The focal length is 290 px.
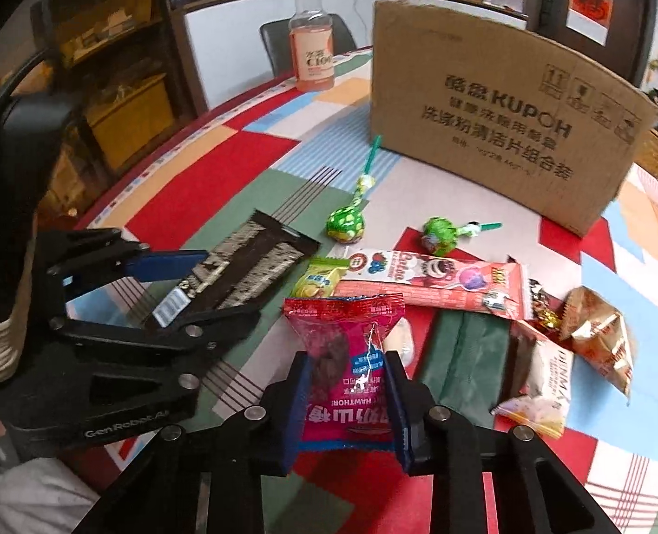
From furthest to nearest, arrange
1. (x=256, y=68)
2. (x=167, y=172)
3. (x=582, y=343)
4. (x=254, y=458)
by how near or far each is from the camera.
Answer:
1. (x=256, y=68)
2. (x=167, y=172)
3. (x=582, y=343)
4. (x=254, y=458)

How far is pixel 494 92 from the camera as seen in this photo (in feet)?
0.507

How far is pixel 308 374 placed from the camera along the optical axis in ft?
0.339

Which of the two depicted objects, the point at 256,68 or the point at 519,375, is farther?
the point at 256,68

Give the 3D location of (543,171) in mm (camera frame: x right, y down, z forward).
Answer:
(169, -79, 172)

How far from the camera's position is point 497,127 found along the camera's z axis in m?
0.174

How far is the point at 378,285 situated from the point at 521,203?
0.163 m

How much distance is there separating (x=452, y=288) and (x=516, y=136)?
0.137 meters

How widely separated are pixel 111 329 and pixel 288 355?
97 millimetres

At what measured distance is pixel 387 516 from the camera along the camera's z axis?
98 mm

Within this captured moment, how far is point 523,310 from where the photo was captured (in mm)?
132

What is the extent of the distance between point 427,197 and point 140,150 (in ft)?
3.447

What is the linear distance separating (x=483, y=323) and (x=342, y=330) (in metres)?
0.084

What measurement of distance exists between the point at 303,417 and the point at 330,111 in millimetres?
352

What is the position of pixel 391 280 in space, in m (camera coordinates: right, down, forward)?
(0.036, 0.008, 0.161)

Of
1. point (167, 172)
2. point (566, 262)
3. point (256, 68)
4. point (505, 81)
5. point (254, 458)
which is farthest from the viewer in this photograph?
point (256, 68)

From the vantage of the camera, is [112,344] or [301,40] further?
[301,40]

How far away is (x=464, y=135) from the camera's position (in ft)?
0.654

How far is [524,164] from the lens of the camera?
0.590 feet

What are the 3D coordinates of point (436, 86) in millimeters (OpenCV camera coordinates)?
(81, -143, 181)

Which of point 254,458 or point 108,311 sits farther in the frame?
point 108,311

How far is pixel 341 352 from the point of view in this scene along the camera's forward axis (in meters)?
0.112

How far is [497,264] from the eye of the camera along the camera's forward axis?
0.488 feet
